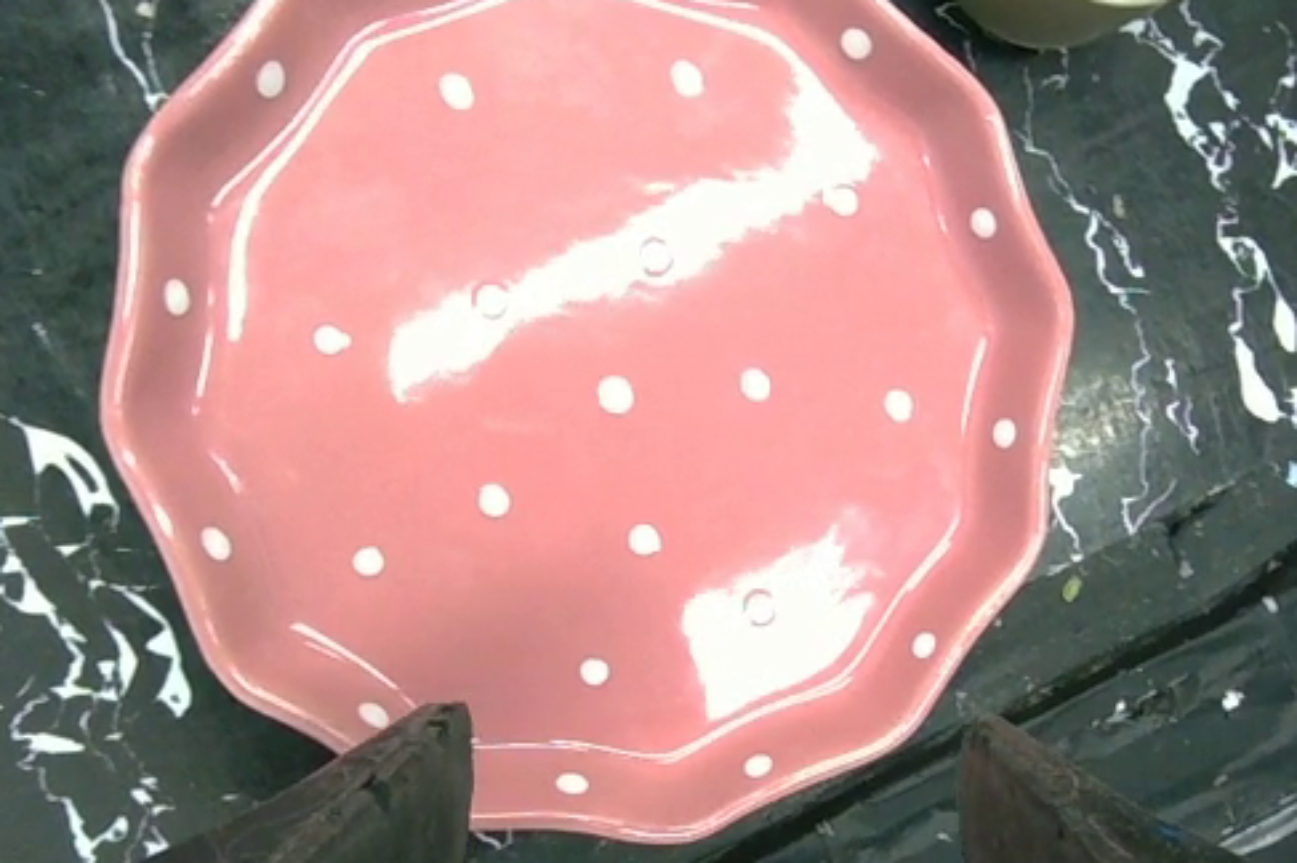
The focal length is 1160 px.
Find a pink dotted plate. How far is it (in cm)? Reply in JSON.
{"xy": [592, 379], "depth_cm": 24.7}
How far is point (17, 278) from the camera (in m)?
0.27
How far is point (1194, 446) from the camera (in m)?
0.32
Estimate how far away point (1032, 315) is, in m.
0.25
